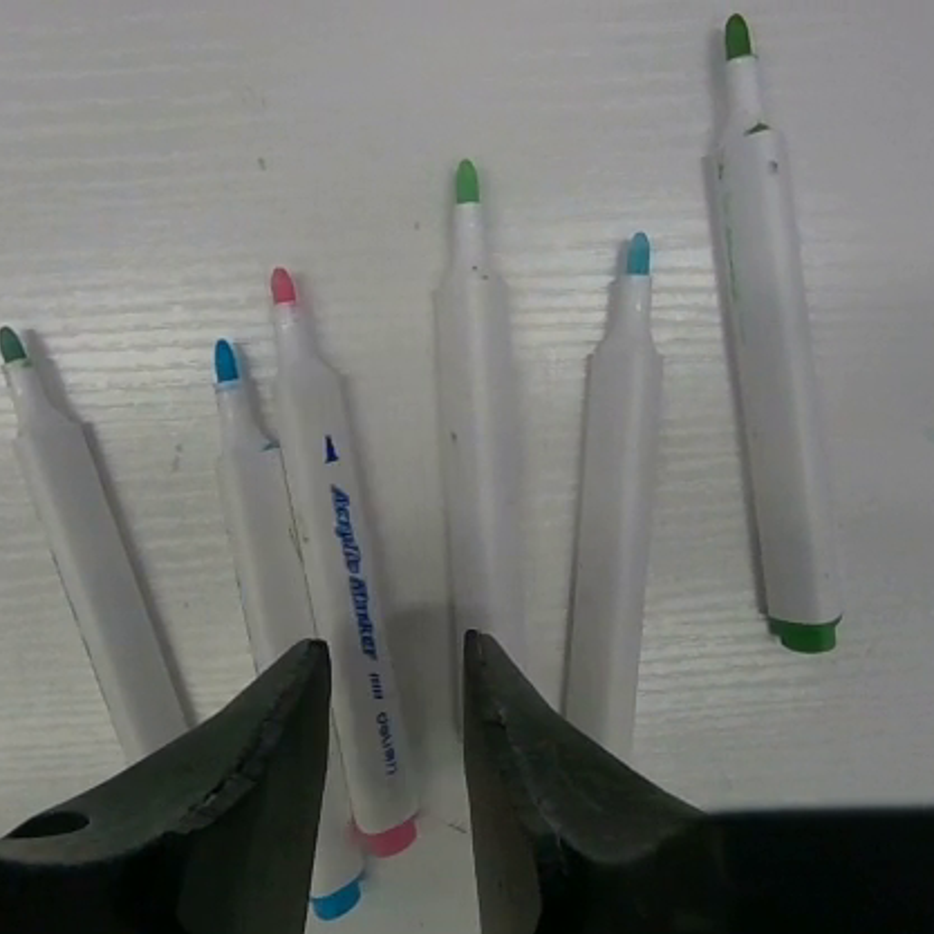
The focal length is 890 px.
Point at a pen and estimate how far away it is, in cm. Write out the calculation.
Location: (787, 460)
Edge pixels: (734, 339), (809, 330)
Span in pixels = √((809 - 734)² + (339 - 330)²) = 76 px
Physical span ≈ 1.3 cm
Distance = focal length × physical span / span in pixels = 890 × 1.3 / 76 = 15.2 cm
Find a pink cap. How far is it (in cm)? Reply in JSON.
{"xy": [393, 841], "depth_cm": 17.2}
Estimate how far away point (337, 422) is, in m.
0.161
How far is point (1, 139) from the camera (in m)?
0.155
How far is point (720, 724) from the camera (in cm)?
17.4
